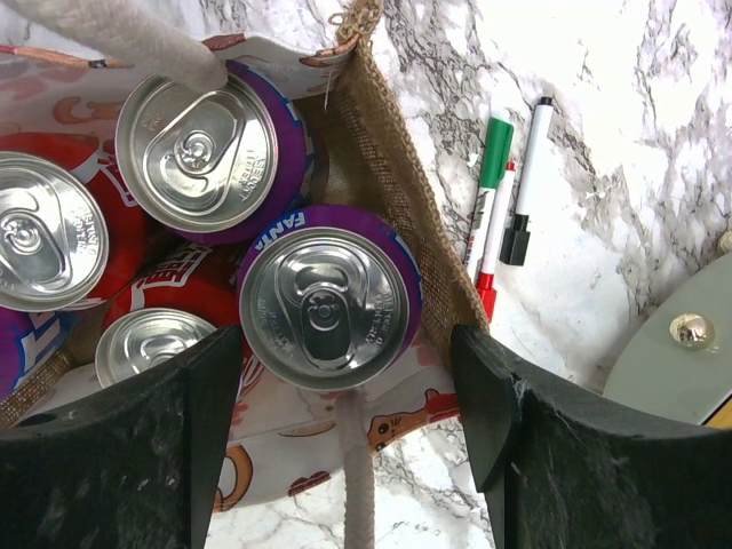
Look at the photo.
The breadth of the purple Fanta can at x=332, y=286 is about 5.9 centimetres.
The real-world distance between the purple Fanta can at x=332, y=286 and the bag at x=260, y=435 is approximately 7.8 centimetres.
From the viewpoint of this photo, the bag is 17.9 centimetres away.
The distance from the camera to the red can at x=138, y=239 is 16.6 centimetres.
